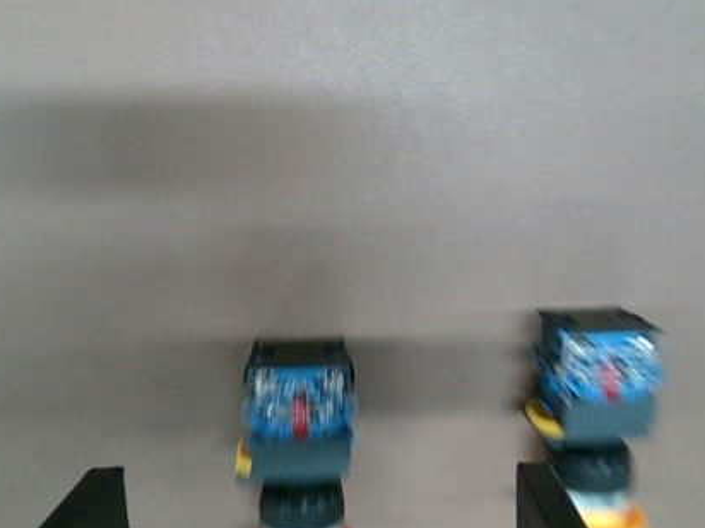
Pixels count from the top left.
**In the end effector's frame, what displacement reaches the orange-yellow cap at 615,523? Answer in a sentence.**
In gripper coordinates, the offset from the fingertips to the orange-yellow cap at 615,523 is 9.6 centimetres right, 4.5 centimetres down and 5.3 centimetres forward.

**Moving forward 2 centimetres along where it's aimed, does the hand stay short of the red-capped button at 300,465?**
yes

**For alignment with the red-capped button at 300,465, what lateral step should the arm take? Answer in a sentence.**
To line the gripper up with the red-capped button at 300,465, it needs to move 0.9 centimetres left.

